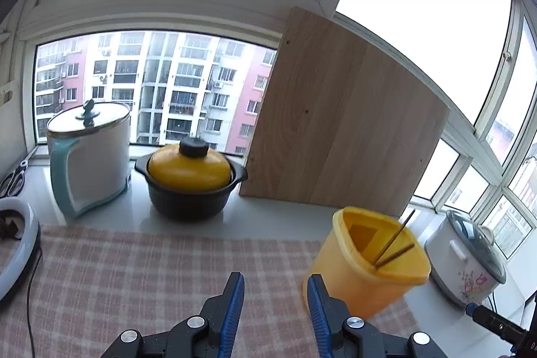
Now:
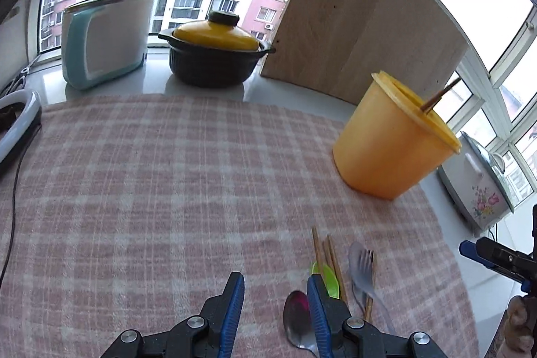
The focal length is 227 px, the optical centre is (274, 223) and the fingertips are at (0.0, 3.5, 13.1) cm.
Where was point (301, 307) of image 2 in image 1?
out of view
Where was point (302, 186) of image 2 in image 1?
[267, 333]
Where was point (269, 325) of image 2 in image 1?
out of view
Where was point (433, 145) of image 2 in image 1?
[392, 288]
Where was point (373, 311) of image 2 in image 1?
out of view
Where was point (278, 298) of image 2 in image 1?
out of view
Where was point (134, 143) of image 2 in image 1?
[122, 295]
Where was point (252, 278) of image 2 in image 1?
out of view
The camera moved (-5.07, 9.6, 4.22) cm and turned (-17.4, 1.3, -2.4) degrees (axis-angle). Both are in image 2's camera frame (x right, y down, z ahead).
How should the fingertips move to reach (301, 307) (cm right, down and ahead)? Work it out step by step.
Same point in image 1: out of view, so can't triangulate
Estimated depth ≈ 17.5 cm
Right of the camera ≈ 2.2 cm
Down from the camera ≈ 6.8 cm
From the fingertips = (right, down, depth) - fingertips = (2.2, 6.8, 17.5) - (0.0, 3.5, 13.1) = (2.2, 3.3, 4.4) cm
Between the fingers? no
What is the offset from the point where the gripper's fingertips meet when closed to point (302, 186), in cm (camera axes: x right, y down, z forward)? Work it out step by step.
Same point in image 1: (267, 333)
Lens distortion: too large to triangulate
Estimated depth ≈ 25.2 cm
Right of the camera = (x - centre x) × depth / focal length = (302 - 274) × 25.2 / 227 = 3.1 cm
Down from the camera = (y - centre y) × depth / focal length = (186 - 223) × 25.2 / 227 = -4.1 cm
From the fingertips = (right, down, depth) - fingertips = (3.1, -4.1, 25.2) - (0.0, 3.5, 13.1) = (3.1, -7.6, 12.1) cm
Between the fingers? no
